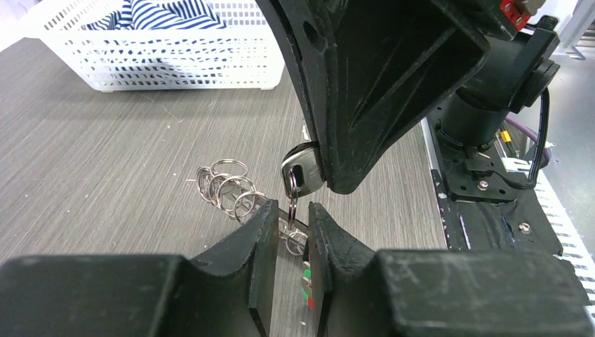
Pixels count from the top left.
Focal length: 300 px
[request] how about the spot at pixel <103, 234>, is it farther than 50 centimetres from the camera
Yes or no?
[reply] no
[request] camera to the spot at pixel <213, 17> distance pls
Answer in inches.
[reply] approximately 21.0 inches
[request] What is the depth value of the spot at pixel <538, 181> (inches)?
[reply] approximately 13.3 inches
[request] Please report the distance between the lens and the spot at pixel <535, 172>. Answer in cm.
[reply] approximately 30.5 centimetres
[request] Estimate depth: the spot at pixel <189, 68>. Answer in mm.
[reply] approximately 406 millimetres
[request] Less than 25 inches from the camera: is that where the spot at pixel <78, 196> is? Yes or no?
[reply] yes
